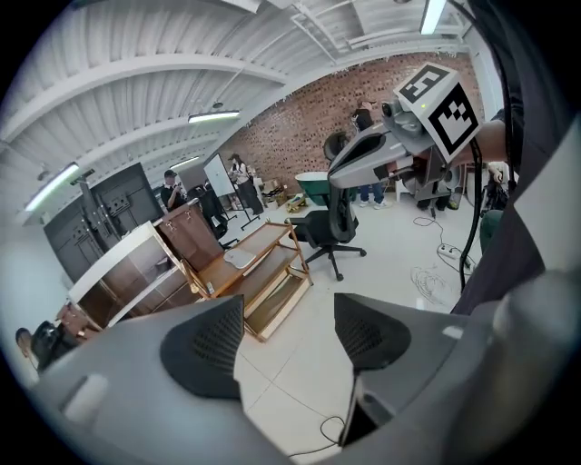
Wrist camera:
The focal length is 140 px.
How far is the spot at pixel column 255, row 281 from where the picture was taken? 0.90 m
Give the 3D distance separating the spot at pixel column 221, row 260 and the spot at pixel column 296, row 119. 3.13 m
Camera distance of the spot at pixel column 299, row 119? 2.44 m
